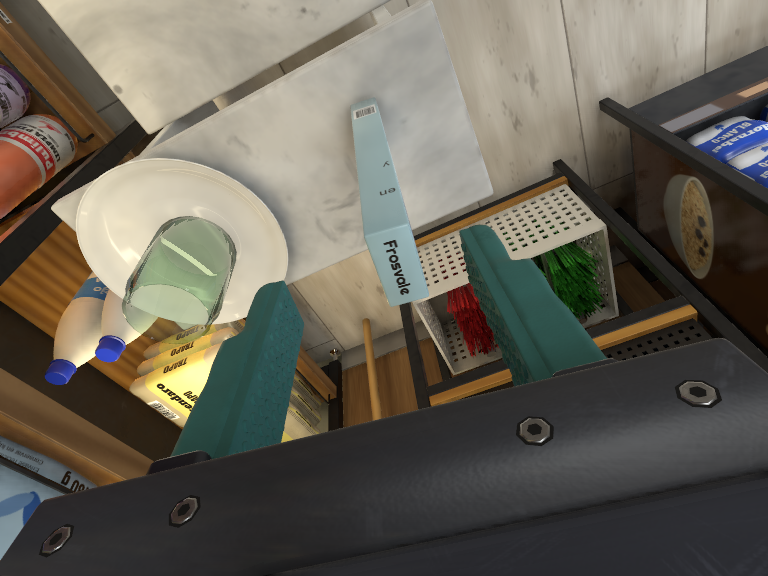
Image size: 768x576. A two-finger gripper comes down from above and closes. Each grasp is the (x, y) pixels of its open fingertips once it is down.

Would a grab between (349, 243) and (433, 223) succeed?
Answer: Yes

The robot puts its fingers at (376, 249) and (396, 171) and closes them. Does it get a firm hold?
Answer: No

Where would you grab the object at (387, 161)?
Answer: [[354, 248], [431, 226]]

